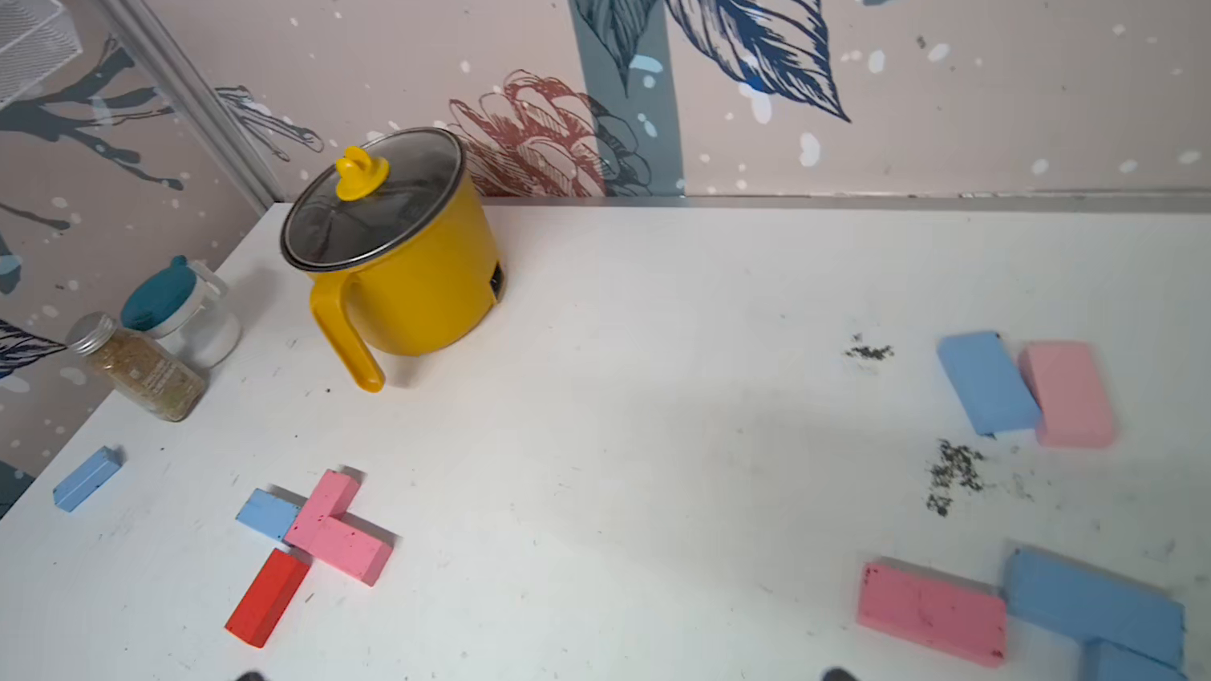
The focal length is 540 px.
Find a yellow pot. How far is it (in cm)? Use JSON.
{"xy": [384, 230], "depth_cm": 41.4}
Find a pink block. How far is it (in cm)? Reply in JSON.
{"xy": [941, 614], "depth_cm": 26.9}
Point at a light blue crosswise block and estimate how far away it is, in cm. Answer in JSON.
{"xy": [1069, 598], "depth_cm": 25.7}
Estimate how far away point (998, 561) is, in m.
0.286
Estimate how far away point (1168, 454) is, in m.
0.289
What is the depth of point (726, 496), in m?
0.350
